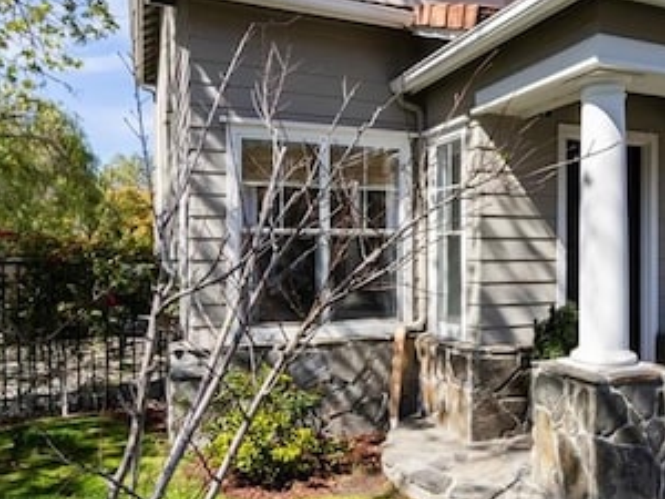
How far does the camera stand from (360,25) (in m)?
7.11

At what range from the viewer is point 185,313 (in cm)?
686

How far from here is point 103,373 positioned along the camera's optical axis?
941 centimetres

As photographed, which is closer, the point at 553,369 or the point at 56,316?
the point at 553,369

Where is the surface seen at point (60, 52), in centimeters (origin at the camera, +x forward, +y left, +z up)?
(1073, 384, 292)

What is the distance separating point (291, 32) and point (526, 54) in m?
2.75

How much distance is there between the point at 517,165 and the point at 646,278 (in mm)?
2242

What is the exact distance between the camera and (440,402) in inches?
259

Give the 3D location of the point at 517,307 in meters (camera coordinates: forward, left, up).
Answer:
(6.18, -1.83, -0.57)

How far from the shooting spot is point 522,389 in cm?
602

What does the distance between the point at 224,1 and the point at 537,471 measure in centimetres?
524

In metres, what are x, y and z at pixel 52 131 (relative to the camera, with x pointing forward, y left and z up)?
(13.94, 5.14, 2.25)

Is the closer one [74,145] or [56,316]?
[56,316]

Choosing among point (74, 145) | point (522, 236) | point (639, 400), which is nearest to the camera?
point (639, 400)

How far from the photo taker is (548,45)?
485 centimetres

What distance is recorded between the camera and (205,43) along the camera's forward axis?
679cm

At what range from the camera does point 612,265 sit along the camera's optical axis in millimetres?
4398

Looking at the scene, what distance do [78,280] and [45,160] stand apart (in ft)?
20.7

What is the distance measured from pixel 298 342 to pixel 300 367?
4.73 m

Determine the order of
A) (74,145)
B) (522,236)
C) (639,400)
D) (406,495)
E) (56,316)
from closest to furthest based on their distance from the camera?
(639,400)
(406,495)
(522,236)
(56,316)
(74,145)

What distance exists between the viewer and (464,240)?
6320 millimetres

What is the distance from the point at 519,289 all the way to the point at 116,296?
5.11 metres

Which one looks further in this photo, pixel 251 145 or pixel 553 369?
pixel 251 145
